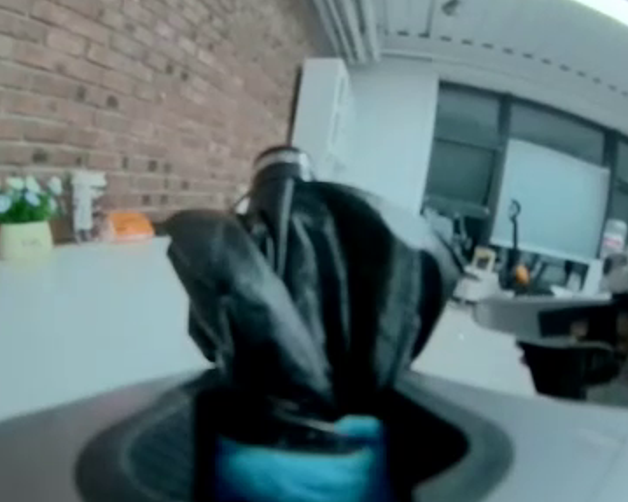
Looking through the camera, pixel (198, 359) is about 11 inches away.
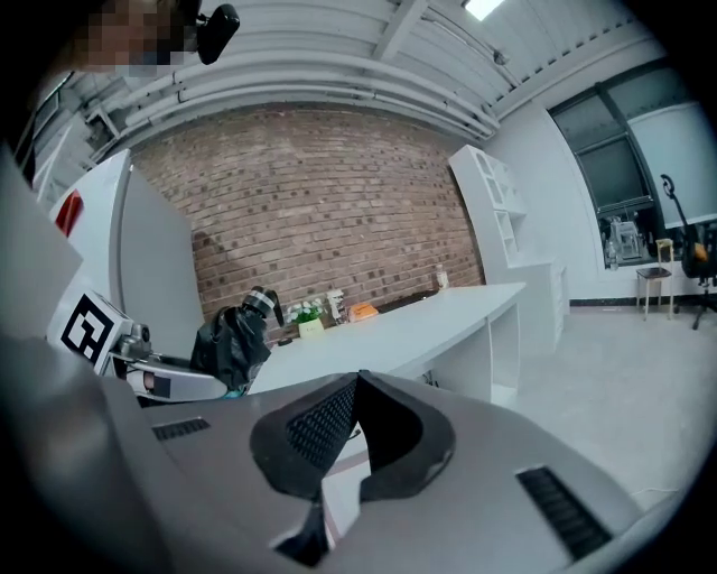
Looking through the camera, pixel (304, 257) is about 35 inches away.
